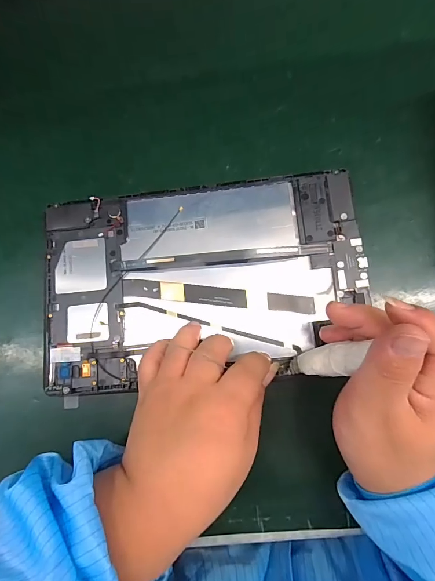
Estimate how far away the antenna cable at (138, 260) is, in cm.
26.4
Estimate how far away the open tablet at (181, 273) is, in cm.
26.1
